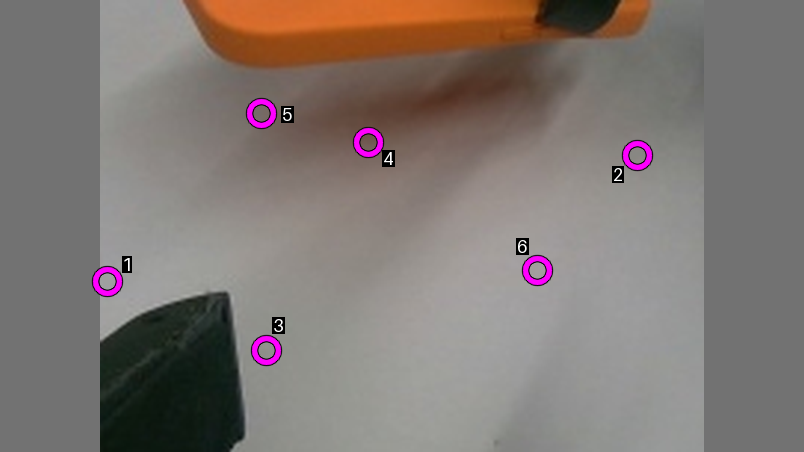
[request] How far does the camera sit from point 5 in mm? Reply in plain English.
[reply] About 259 mm from the camera.
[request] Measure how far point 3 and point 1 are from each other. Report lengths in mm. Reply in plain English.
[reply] approx 54 mm
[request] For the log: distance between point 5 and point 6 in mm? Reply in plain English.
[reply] About 123 mm.
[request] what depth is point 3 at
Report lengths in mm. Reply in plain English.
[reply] It's about 192 mm away.
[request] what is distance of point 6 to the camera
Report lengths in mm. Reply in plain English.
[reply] Around 216 mm.
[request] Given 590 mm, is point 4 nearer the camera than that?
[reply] yes
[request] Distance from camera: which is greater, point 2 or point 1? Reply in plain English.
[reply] It would be point 2.
